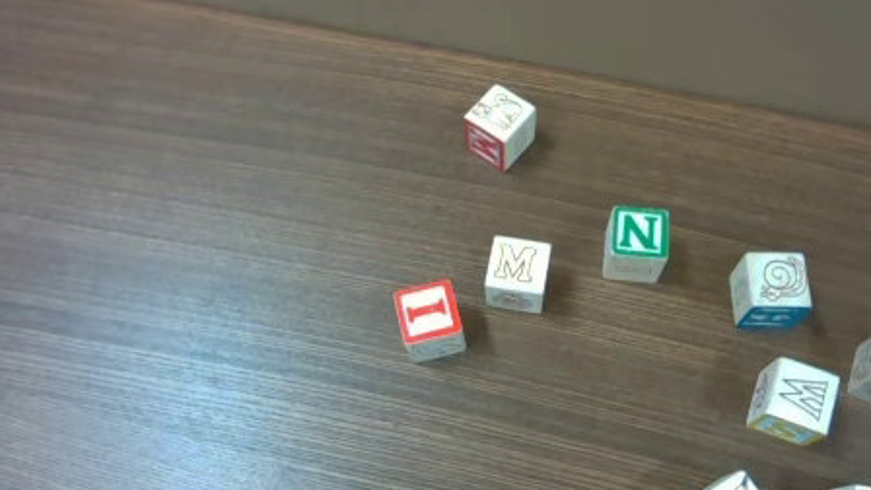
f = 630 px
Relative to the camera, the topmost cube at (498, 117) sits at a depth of 36 centimeters.
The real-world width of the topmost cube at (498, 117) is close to 4 centimeters.
